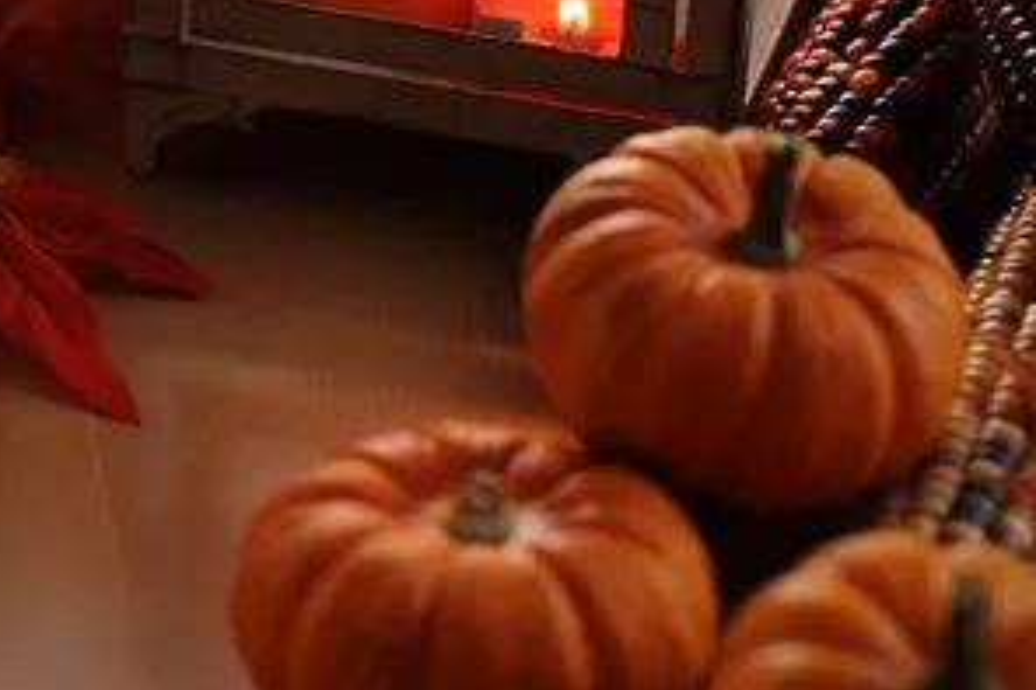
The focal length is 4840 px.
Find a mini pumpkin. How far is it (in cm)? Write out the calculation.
Pixel: (474, 607)
Endpoints: (232, 590), (715, 628)
Span in pixels = √((715 - 232)² + (628 - 590)²) = 484 px
Actual span ≈ 8.3 cm
Distance = focal length · actual span / span in pixels = 4840 · 8.3 / 484 = 83.0 cm
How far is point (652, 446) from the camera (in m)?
0.873
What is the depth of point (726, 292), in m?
0.863
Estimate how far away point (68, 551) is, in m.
0.903
